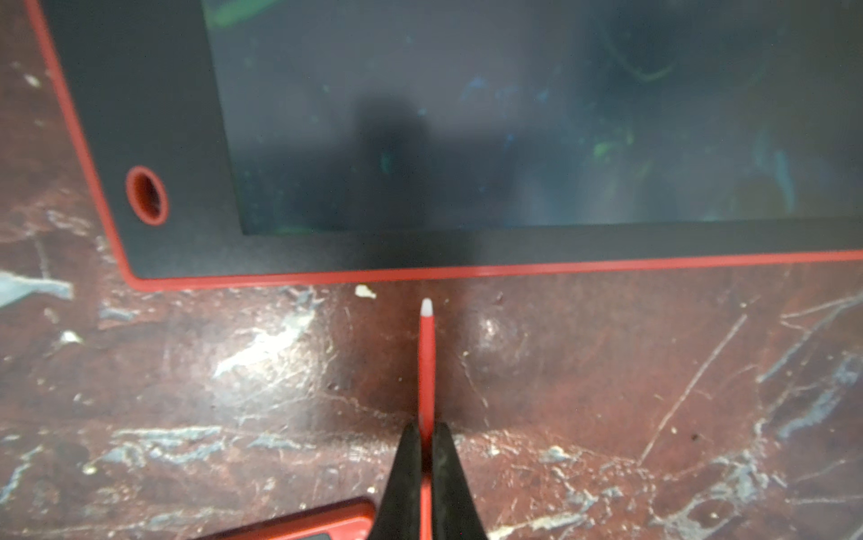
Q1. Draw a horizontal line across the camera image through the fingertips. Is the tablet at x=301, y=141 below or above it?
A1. above

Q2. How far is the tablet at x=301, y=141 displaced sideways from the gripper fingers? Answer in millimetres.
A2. 27 mm to the left

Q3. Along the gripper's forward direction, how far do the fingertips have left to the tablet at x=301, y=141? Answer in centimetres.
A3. 0.7 cm

